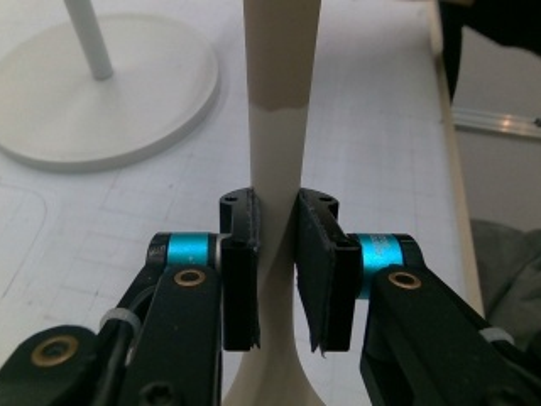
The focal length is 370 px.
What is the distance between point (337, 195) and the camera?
265 millimetres

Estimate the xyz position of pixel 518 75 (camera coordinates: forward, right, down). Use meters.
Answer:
(1.457, 0.931, -0.482)

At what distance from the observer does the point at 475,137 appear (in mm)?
1267

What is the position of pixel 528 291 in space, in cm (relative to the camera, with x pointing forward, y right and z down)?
(33.6, 22.3, 7.7)

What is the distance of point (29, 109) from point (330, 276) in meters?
0.31

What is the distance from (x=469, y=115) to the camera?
4.327 feet

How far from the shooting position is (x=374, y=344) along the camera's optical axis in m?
0.07

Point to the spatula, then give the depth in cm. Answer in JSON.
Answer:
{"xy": [279, 127], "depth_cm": 8.5}

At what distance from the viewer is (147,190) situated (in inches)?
10.18

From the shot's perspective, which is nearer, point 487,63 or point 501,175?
point 501,175

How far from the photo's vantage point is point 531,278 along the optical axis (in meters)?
0.34

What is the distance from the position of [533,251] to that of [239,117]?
310 millimetres

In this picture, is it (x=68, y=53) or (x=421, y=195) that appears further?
(x=68, y=53)

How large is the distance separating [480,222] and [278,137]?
14.93 inches

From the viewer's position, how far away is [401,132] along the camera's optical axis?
0.30 metres

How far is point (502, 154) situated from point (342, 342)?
1.38 m

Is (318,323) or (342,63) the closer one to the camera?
(318,323)

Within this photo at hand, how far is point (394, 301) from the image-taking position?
64 mm
